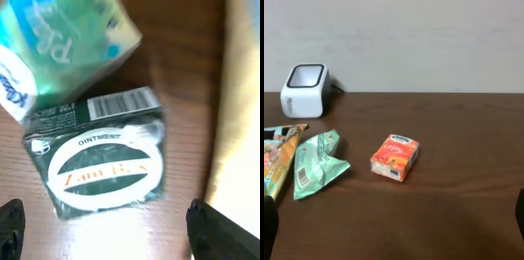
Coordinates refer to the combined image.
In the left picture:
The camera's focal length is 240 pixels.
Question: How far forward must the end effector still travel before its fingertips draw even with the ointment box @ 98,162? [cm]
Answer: Approx. 3.4cm

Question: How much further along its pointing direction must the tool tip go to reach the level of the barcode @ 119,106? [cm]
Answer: Approx. 4.3cm

